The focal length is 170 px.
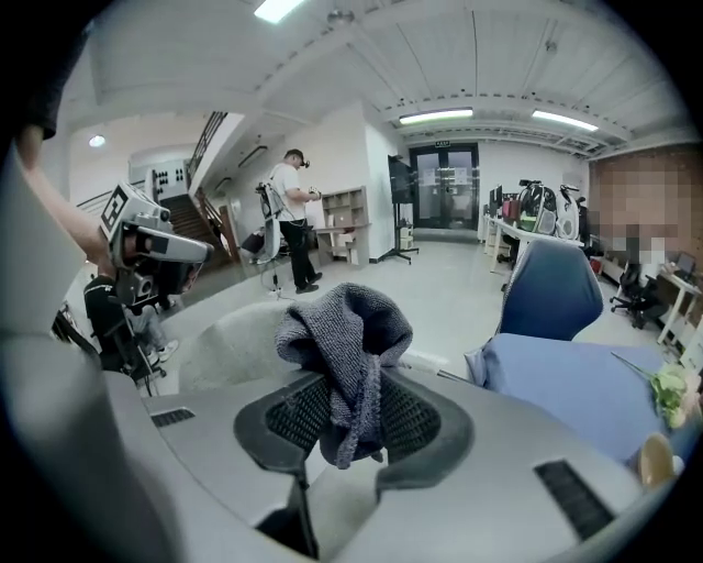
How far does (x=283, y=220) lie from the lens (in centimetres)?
175.1

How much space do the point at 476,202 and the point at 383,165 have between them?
2784 mm

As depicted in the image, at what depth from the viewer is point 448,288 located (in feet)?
6.094

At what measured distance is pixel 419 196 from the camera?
4.344m

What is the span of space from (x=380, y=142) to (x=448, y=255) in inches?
100.27

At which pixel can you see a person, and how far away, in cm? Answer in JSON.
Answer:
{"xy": [291, 214], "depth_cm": 176.1}

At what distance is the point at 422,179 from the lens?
161.79 inches

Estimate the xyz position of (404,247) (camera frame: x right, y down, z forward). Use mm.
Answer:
(1028, -779, 3369)

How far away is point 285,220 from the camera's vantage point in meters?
1.754

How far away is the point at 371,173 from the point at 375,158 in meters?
0.324

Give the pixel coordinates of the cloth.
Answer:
(346, 330)

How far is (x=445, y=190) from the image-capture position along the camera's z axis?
3915 millimetres

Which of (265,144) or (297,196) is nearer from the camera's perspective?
(297,196)

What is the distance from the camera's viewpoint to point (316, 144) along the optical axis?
2548 mm

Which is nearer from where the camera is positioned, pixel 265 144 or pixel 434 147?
pixel 265 144

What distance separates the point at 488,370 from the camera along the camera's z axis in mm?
254

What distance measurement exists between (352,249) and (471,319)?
204.2 cm

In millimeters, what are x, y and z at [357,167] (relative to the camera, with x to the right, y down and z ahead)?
(29, -1950, 2429)
